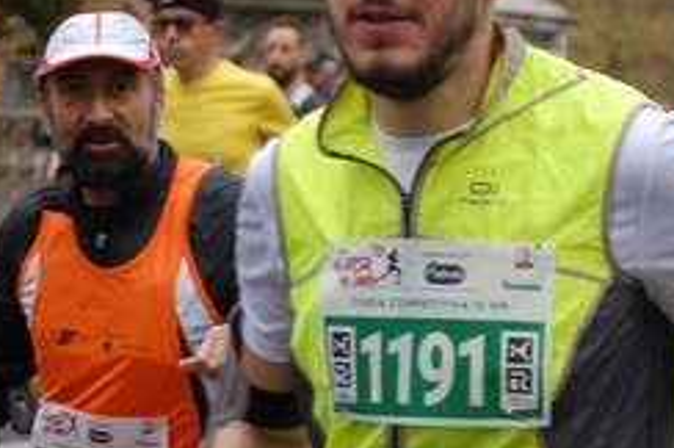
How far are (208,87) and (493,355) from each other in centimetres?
907

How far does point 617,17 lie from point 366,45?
66955 mm

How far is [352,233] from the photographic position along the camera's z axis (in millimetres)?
3744

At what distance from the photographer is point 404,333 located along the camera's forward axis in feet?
12.1

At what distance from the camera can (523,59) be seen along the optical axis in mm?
3757

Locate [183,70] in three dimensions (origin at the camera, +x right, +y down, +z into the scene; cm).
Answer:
(-64, -64, 1248)

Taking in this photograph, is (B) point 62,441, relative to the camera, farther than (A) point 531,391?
Yes

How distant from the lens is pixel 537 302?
11.9ft

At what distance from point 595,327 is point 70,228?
210 centimetres

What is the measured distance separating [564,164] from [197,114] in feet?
29.5

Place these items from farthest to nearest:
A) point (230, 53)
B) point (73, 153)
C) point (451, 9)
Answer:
point (230, 53) > point (73, 153) > point (451, 9)

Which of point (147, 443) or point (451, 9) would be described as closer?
point (451, 9)

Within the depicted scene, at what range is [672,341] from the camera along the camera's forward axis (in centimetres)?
369

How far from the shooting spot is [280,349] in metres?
3.90

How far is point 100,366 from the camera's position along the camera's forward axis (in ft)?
18.2

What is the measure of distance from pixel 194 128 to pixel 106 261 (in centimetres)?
707

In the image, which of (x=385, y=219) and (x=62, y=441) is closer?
(x=385, y=219)

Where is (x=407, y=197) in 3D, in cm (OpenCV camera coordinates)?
(9, -3, 370)

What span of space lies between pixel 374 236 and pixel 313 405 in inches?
10.1

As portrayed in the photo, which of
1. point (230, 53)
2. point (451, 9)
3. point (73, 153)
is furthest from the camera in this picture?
point (230, 53)

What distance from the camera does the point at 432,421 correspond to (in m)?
3.66

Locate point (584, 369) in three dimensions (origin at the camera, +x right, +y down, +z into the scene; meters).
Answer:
(0.30, 0.18, 3.63)

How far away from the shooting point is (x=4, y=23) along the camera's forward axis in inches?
1280
